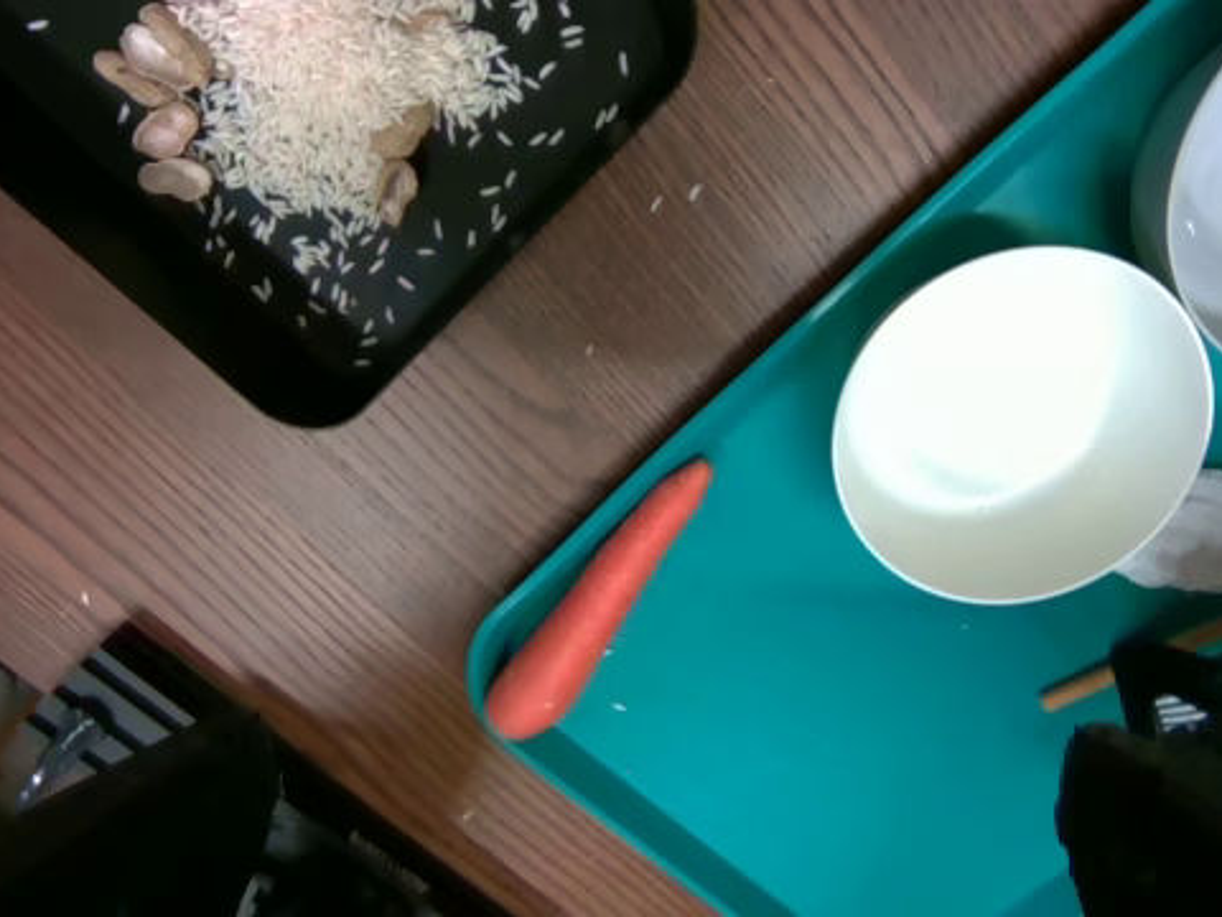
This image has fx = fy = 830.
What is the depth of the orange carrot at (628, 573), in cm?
32.6
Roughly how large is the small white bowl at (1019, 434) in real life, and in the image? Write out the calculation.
True size ≈ 11.6 cm
Edges: (836, 425), (1210, 425)
Apparent size = 1210 - 836 = 374 px
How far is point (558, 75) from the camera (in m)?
0.267
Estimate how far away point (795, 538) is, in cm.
32.5
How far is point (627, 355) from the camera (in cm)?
30.3
